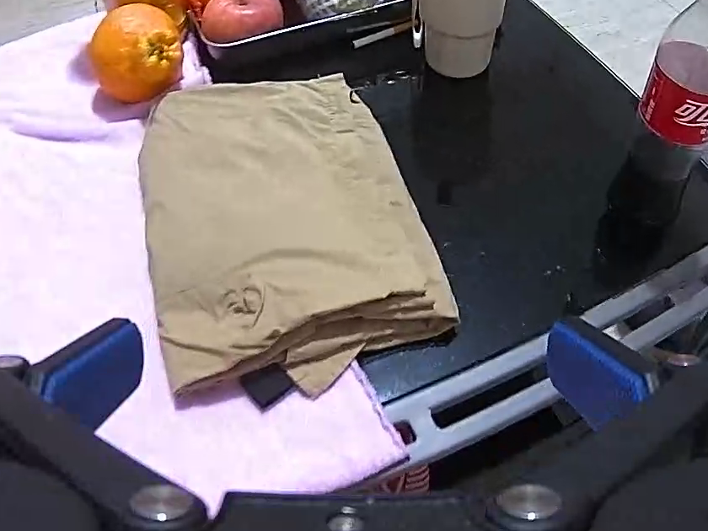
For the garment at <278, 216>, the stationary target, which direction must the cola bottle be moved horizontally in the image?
left

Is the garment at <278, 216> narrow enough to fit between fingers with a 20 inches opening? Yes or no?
yes

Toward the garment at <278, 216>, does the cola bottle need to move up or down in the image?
down

